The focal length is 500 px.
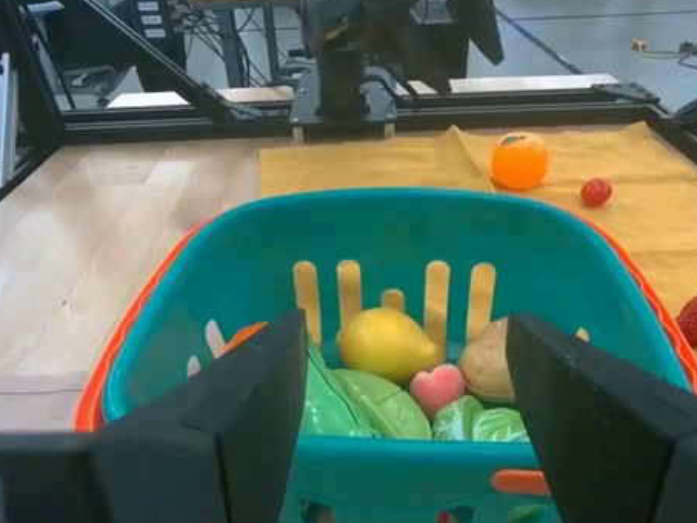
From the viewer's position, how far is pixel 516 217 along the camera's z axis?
269 millimetres

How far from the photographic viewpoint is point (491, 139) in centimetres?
55.6

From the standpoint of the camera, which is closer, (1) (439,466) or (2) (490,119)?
(1) (439,466)

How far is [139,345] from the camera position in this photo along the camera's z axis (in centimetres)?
20.5

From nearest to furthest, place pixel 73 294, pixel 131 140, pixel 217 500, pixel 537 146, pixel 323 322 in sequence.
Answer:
pixel 217 500
pixel 323 322
pixel 73 294
pixel 537 146
pixel 131 140

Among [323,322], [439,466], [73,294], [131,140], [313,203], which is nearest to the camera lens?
[439,466]

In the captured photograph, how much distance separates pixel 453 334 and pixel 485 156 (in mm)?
282

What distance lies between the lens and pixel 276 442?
0.09m

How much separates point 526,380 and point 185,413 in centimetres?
6.3

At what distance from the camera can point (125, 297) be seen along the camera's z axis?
0.37m

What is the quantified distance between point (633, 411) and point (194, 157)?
21.53 inches

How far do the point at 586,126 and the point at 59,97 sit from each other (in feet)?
2.06

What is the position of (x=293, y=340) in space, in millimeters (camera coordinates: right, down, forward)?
(-10, 15, 94)

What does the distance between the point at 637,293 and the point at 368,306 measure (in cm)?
14.4

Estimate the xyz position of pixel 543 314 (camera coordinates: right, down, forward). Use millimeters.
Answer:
(109, 29, 278)

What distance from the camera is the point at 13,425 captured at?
28.4 cm

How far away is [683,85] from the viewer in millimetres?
2872

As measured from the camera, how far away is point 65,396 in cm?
29.9

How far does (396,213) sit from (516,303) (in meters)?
0.09

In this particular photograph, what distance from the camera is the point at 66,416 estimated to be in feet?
0.94

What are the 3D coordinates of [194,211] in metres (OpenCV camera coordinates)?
(-0.141, -0.046, 0.464)

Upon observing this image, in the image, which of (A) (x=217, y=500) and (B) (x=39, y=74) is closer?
(A) (x=217, y=500)

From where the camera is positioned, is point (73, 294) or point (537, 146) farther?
point (537, 146)
